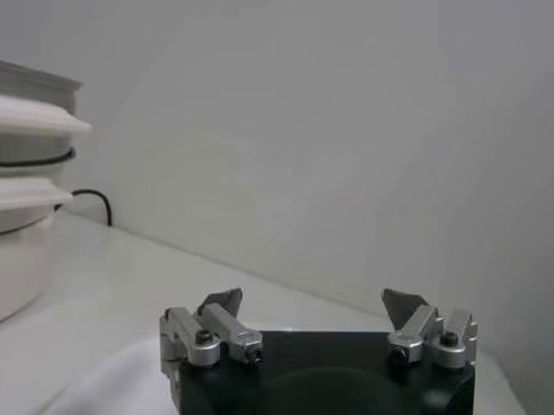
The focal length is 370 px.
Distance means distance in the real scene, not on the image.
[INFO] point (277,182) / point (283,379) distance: 0.433 m
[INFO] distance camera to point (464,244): 0.494 m
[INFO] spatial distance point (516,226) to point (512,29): 0.249 m
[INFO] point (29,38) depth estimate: 0.647 m
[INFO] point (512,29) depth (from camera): 0.443 m
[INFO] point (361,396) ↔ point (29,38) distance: 0.772 m
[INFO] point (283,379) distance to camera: 0.134 m
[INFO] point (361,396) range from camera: 0.124 m
